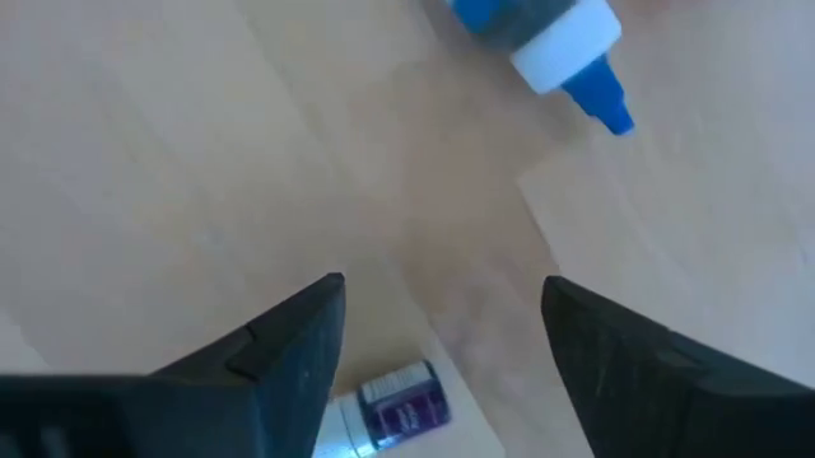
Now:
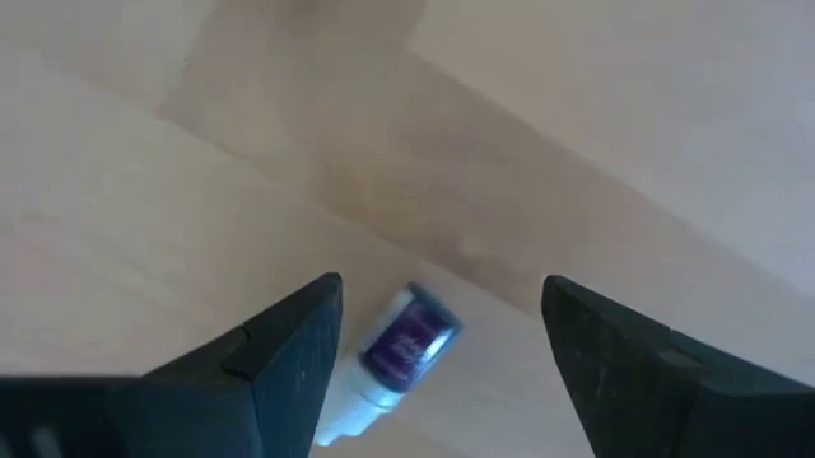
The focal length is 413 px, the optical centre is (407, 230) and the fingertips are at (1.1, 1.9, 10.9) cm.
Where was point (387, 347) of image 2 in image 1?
[391, 407]
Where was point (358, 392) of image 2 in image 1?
[347, 434]
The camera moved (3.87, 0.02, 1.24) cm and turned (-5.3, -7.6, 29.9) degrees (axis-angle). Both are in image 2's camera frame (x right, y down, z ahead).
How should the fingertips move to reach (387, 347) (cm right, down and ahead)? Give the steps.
In image 1: (391, 407)
Lens distortion: small
Corrected for the turn = (391, 407) rotated by (5.3, 7.6, -29.9) degrees = (523, 339)
Shift in x = 523 - 387 = 136 px
Pixels from centre = 523 - 407 = 116 px
Depth = (focal length × move right - pixels from centre × move ahead) / shift = (413 × 3.87 - 116 × 1.24) / 136 = (1598.31 - 143.84) / 136 = 1454.47 / 136 = 10.7 cm
Right of the camera = (x - centre x) × depth / focal length = (387 - 407) × 10.7 / 413 = -0.5 cm
Down from the camera = (y - centre y) × depth / focal length = (347 - 230) × 10.7 / 413 = 3.0 cm
Offset = (right, down, depth) - fingertips = (-0.5, 3.0, 10.7) - (1.1, 1.9, 10.9) = (-1.6, 1.1, -0.2) cm
Between the fingers? maybe
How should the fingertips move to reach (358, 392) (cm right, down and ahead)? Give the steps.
In image 1: (347, 434)
Lens distortion: small
Corrected for the turn = (347, 434) rotated by (5.3, 7.6, -29.9) degrees = (497, 380)
Shift in x = 497 - 358 = 139 px
Pixels from centre = 497 - 407 = 90 px
Depth = (focal length × move right - pixels from centre × move ahead) / shift = (413 × 3.87 - 90 × 1.24) / 139 = (1598.31 - 111.6) / 139 = 1486.71 / 139 = 10.7 cm
Right of the camera = (x - centre x) × depth / focal length = (358 - 407) × 10.7 / 413 = -1.3 cm
Down from the camera = (y - centre y) × depth / focal length = (392 - 230) × 10.7 / 413 = 4.2 cm
Offset = (right, down, depth) - fingertips = (-1.3, 4.2, 10.7) - (1.1, 1.9, 10.9) = (-2.4, 2.3, -0.2) cm
Between the fingers? no
